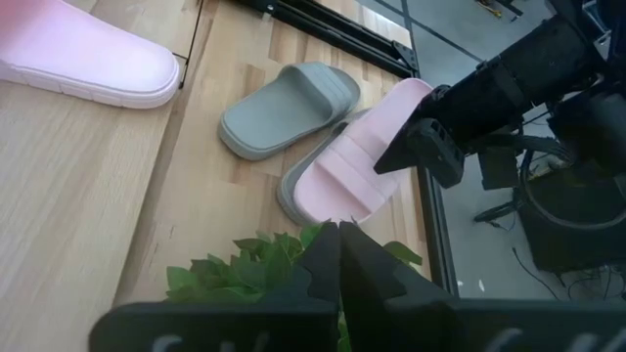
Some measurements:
**Question:** Moving the grey slide at pixel x=311, y=94 and the pale pink slide at pixel x=70, y=55 only sideways so that one eclipses the other as seen from the camera, which gets eclipsed, the pale pink slide at pixel x=70, y=55 or the grey slide at pixel x=311, y=94?
**Answer:** The grey slide

**Question:** Suppose scene points in front of the lens get negative z values. Which object's z is the minimum of the two, the grey slide at pixel x=311, y=94 or the pale pink slide at pixel x=70, y=55?
**Answer:** The grey slide

**Question:** If the photo were cut vertically halfway between the pale pink slide at pixel x=70, y=55 and the grey slide at pixel x=311, y=94, would the pale pink slide at pixel x=70, y=55 be on the right or left piece?
**Answer:** Left

**Question:** Bucketing x into two bins where bin 0 is the right half, which does the pale pink slide at pixel x=70, y=55 fall in, column 1 or column 0?
**Answer:** Column 1

